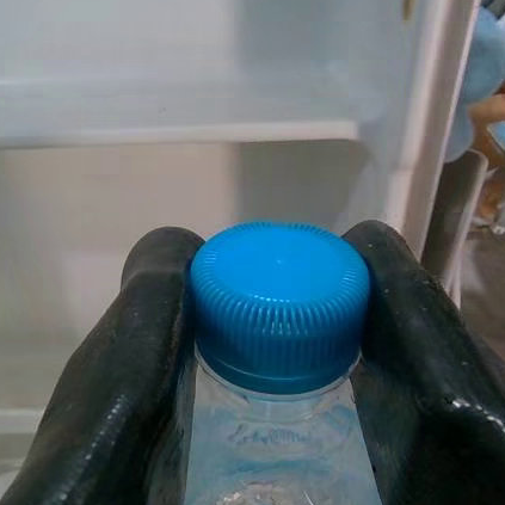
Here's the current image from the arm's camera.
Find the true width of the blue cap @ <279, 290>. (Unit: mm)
Approx. 26 millimetres.
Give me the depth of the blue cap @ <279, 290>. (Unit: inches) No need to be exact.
Approx. 3 inches.
